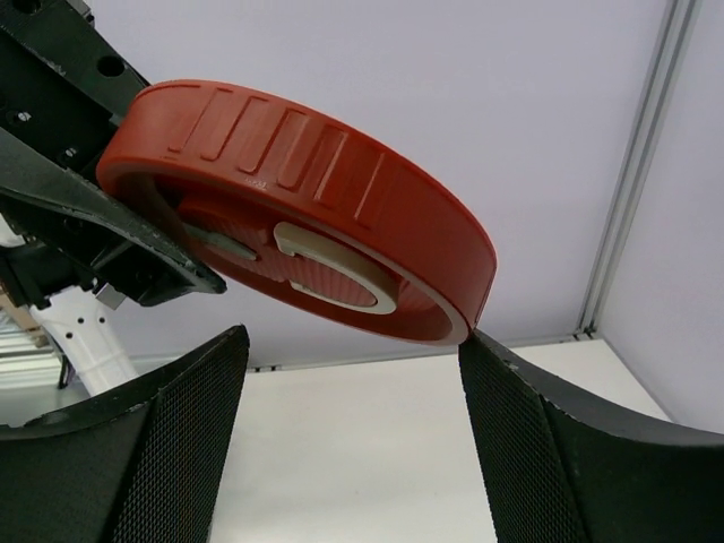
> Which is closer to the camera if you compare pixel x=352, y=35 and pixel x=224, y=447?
Pixel x=224, y=447
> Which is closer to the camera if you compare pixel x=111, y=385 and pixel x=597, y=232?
Pixel x=111, y=385
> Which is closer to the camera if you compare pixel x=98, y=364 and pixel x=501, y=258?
Pixel x=98, y=364
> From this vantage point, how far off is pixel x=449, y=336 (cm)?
13.0 centimeters
